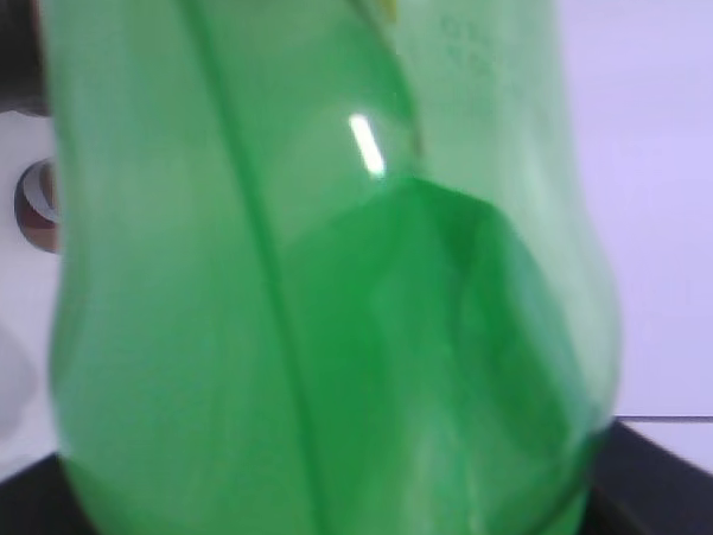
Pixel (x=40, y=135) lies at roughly 0.314 m from the camera.
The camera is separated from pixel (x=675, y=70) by 0.375 m.
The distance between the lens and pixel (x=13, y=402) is 0.295 m.
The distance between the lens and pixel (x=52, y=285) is 0.316 m.
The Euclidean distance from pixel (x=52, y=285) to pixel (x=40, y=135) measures 0.081 m.
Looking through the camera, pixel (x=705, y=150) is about 0.369 m away.
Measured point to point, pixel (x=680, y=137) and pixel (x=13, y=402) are 0.415 m apart.
